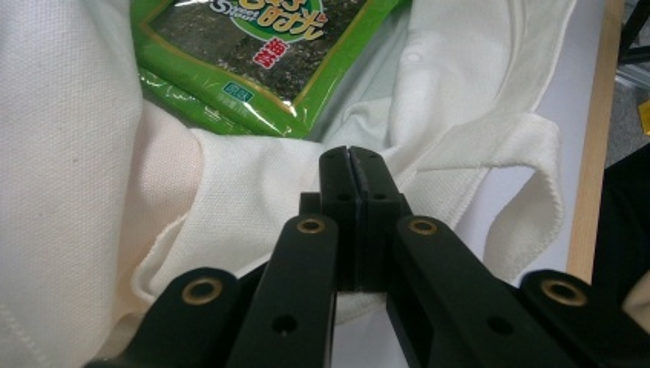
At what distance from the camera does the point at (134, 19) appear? Approximately 0.154m.
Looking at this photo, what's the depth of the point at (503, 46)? Approximately 0.168m.
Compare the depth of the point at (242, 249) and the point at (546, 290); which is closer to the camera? The point at (546, 290).
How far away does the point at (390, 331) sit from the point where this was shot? Approximately 0.152m.
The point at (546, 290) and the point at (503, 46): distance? Approximately 0.148m.
